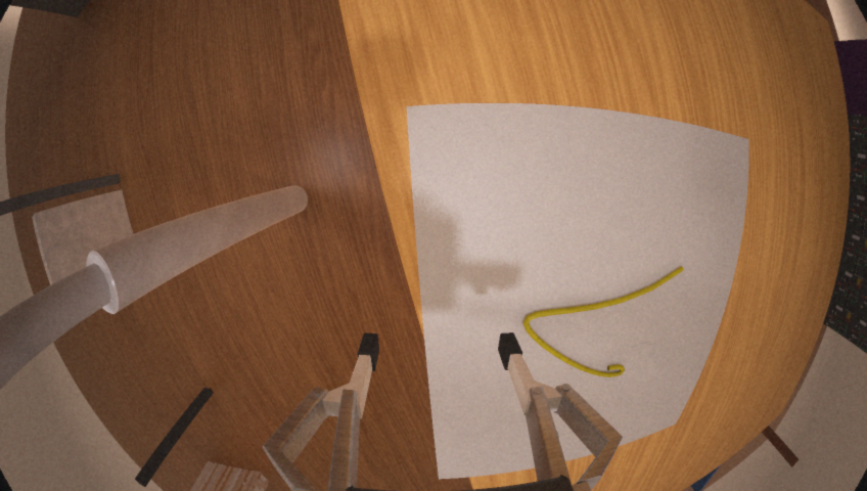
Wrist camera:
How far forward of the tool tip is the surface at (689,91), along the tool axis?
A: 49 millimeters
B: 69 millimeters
B

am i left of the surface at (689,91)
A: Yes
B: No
A

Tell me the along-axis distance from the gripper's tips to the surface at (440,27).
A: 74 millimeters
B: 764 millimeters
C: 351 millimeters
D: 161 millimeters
A

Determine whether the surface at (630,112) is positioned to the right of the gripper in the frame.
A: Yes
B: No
A

